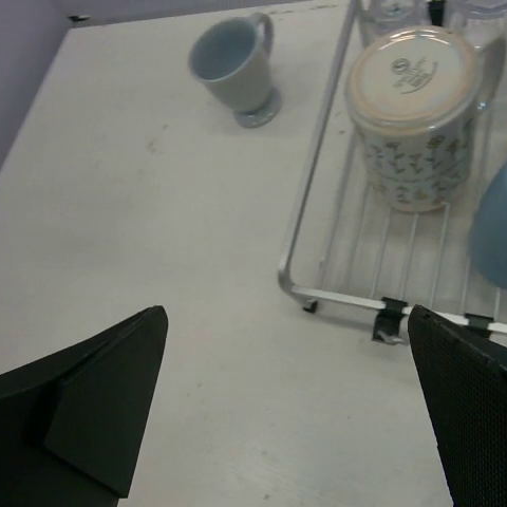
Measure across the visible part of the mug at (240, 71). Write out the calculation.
Physical size ≈ 8.1 cm
Edges: (194, 76), (269, 68)
Apparent size = √((269 − 194)² + (76 − 68)²) = 75 px
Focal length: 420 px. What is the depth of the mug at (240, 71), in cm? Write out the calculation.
Depth = focal length × physical size ÷ apparent size = 420 × 8.1 ÷ 75 = 45.4 cm
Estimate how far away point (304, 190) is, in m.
0.342
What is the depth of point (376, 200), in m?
0.425
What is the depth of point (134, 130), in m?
0.590
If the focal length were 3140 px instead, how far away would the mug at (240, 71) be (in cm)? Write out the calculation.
Depth = focal length × physical size ÷ apparent size = 3140 × 8.1 ÷ 75 = 339.1 cm
